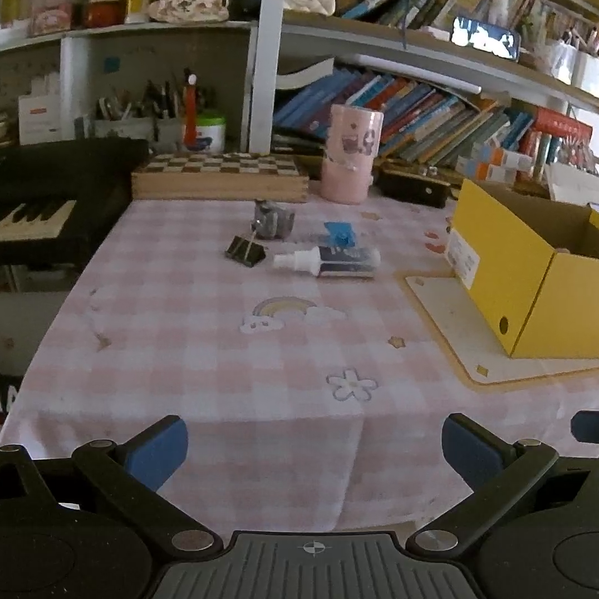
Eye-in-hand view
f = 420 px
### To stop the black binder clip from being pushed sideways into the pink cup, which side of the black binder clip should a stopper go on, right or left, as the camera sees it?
right

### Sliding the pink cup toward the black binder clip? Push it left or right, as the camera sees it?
left

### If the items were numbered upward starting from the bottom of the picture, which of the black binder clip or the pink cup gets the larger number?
the pink cup

